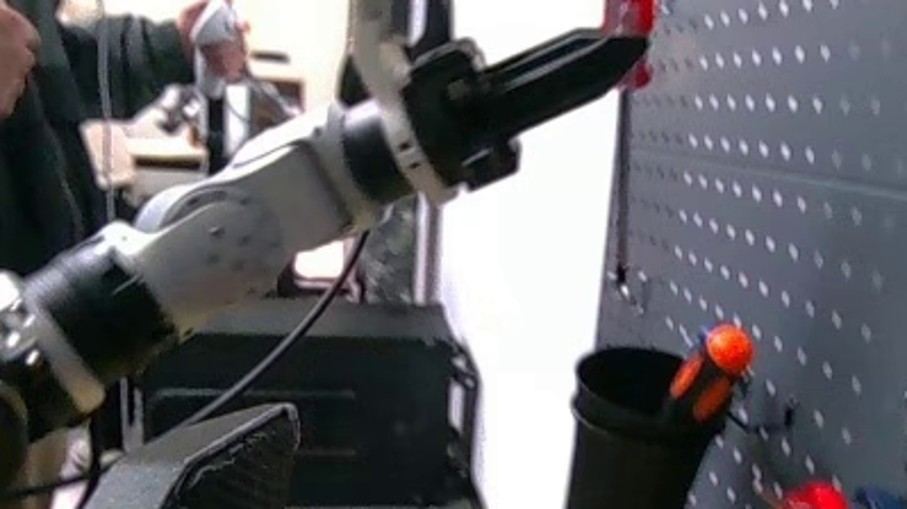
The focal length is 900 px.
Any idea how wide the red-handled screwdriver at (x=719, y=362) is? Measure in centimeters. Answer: About 2.5 centimetres, judging by the image.
